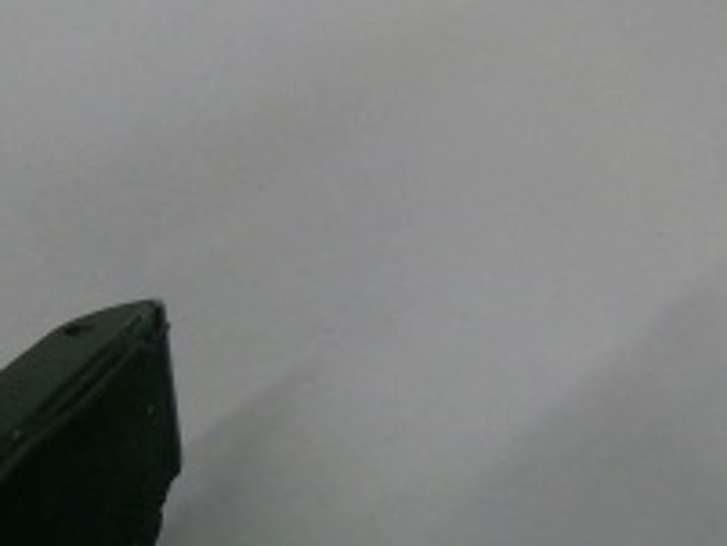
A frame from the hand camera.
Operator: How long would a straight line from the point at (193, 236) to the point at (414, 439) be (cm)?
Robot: distance from the point at (193, 236) to the point at (414, 439) is roughly 5.1 cm
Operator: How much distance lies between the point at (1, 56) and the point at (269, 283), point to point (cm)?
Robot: A string stretched from the point at (1, 56) to the point at (269, 283) would measure 7.4 cm.
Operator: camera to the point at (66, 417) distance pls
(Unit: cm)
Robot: The point at (66, 417) lies at roughly 7.2 cm from the camera.
